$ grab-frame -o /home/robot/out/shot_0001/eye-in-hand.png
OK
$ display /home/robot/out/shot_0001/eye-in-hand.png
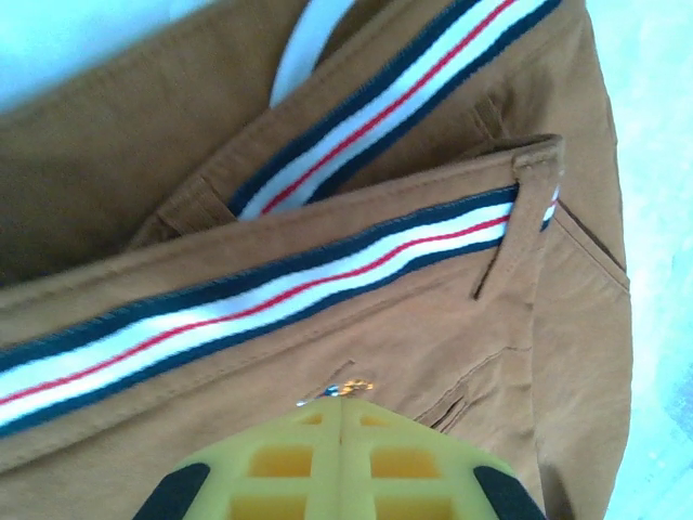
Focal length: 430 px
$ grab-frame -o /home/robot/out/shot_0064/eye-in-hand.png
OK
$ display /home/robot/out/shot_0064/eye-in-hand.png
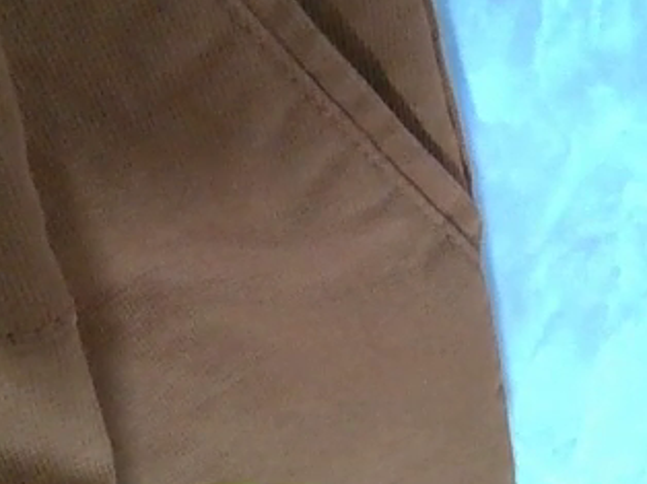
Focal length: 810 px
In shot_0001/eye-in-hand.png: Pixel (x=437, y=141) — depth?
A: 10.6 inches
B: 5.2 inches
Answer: B
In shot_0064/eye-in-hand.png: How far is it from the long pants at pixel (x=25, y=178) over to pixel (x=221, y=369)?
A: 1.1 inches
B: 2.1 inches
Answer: B
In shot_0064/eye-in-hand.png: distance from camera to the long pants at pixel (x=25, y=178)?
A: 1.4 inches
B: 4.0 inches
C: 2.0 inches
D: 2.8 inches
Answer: B
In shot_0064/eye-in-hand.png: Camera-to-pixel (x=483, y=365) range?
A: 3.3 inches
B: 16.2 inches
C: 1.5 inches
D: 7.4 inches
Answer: D
